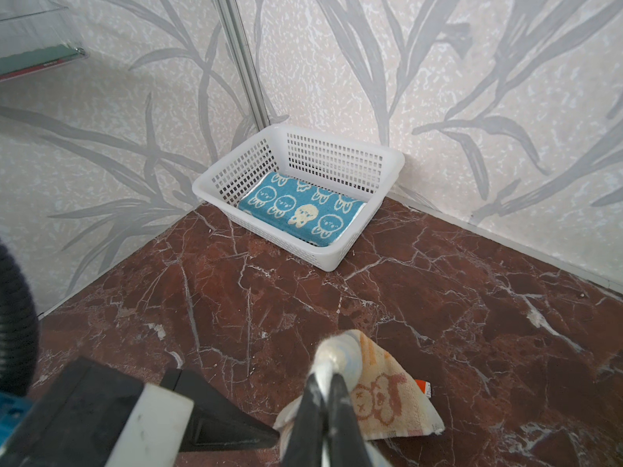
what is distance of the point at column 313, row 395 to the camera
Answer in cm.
Roughly 8.0 centimetres

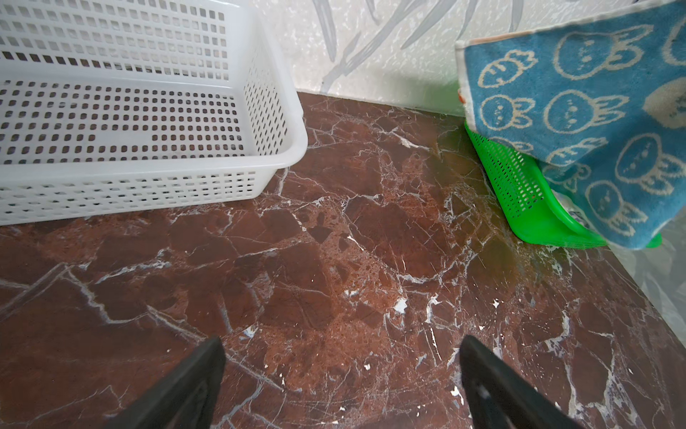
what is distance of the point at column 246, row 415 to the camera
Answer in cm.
Roughly 20.2 centimetres

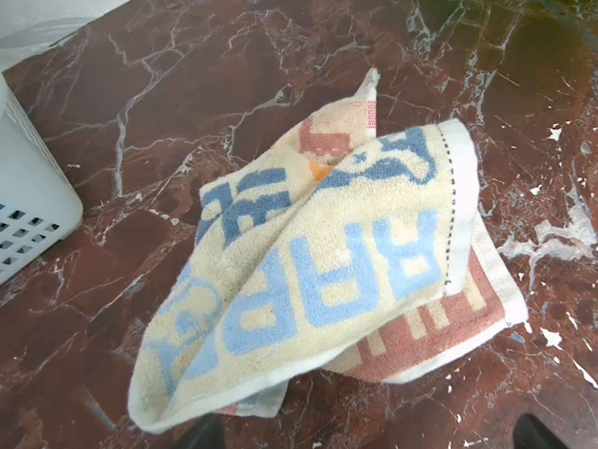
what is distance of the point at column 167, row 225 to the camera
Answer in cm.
Roughly 28.3 centimetres

